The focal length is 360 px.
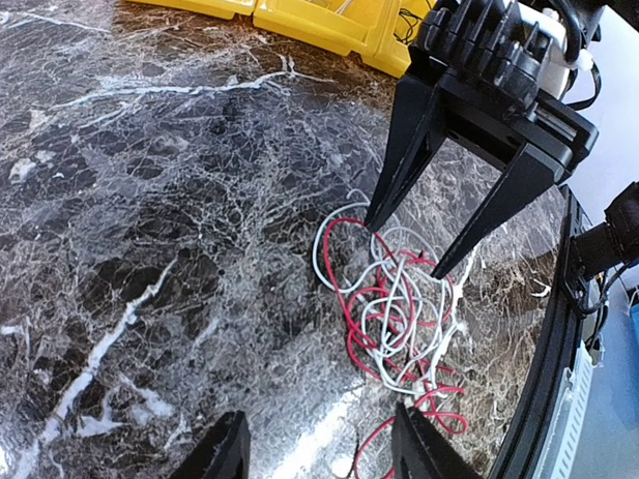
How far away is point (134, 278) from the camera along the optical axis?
148mm

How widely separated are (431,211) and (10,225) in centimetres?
28.4

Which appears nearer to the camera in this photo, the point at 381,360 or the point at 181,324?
the point at 181,324

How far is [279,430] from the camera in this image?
0.150 m

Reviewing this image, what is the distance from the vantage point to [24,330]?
11.1 cm

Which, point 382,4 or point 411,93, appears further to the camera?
point 382,4

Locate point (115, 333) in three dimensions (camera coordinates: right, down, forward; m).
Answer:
(-0.088, 0.041, 0.133)

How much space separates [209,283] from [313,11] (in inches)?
9.34

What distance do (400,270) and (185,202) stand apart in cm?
14.0

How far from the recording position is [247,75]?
0.802 ft

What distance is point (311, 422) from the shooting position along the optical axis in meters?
0.159

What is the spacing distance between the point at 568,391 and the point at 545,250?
0.565 ft

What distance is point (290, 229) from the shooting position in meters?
0.204

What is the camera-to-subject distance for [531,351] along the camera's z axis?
0.276m

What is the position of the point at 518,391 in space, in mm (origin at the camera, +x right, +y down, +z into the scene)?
(165, 126, 245)

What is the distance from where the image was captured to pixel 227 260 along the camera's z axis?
6.92 inches

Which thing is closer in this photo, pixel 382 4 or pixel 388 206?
pixel 388 206
